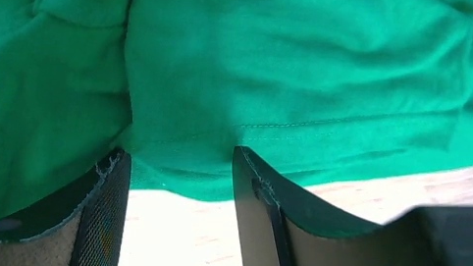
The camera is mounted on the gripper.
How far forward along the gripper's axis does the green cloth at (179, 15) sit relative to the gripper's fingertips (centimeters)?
About 2.5 centimeters

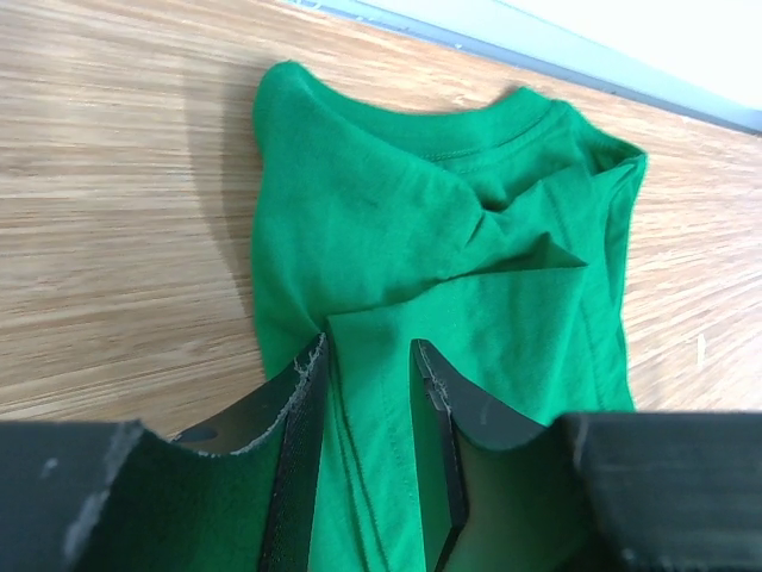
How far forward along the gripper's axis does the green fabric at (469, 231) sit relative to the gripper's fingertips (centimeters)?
About 4.4 centimeters

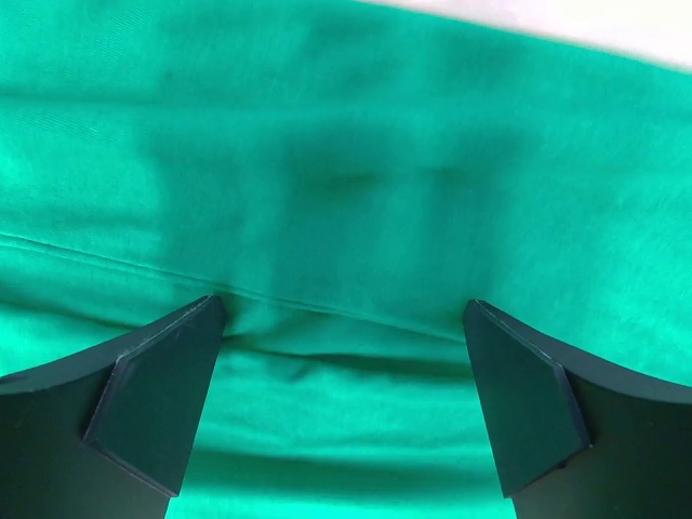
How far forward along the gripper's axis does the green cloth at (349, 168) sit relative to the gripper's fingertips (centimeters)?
About 2.5 centimeters

